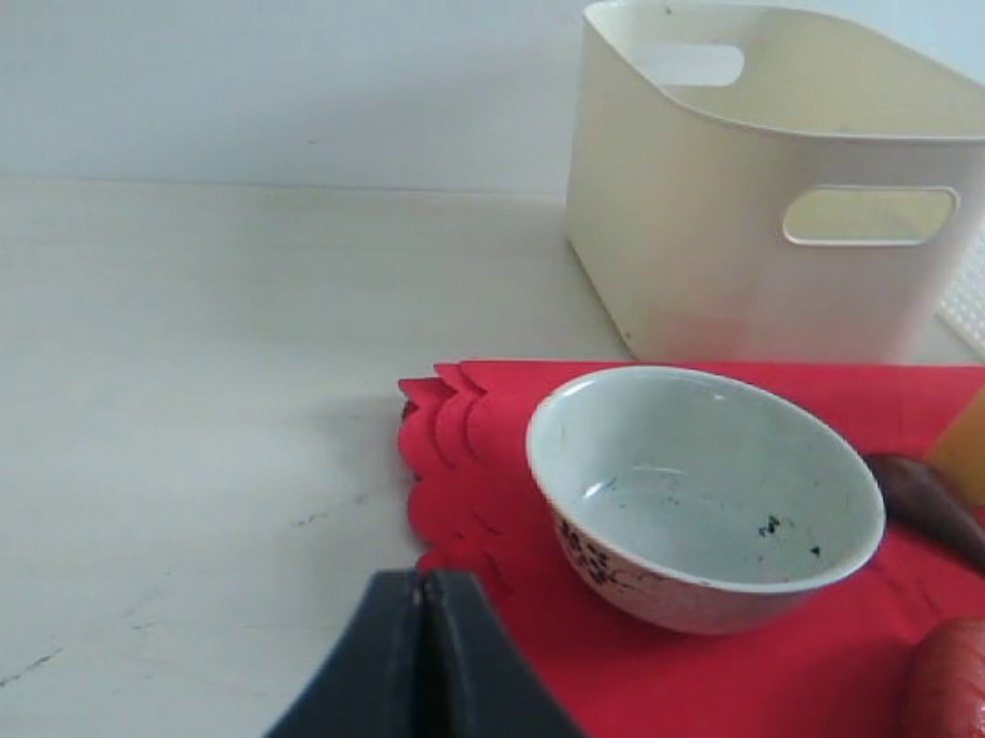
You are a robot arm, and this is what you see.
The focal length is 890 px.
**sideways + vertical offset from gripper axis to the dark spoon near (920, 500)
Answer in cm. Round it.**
right 20 cm, then down 10 cm

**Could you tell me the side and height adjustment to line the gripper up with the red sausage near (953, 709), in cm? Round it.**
right 16 cm, then down 11 cm

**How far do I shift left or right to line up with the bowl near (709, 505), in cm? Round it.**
right 12 cm

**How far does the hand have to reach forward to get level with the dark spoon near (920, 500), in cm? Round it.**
23 cm

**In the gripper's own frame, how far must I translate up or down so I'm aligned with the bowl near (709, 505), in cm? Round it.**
down 10 cm

